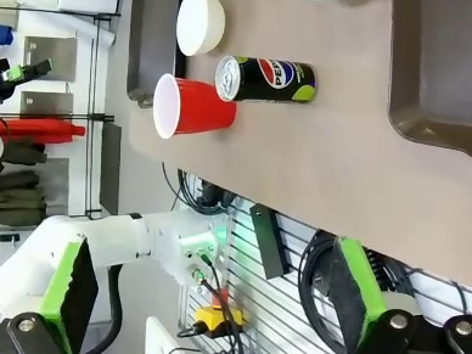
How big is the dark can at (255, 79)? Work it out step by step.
Real span ≈ 12.2 cm
Edges: (215, 78), (315, 81)
Apparent span = sqrt((315 - 215)^2 + (81 - 78)^2) = 100 px
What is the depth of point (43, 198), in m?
3.893
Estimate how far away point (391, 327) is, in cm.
9.3
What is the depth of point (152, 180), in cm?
326.9
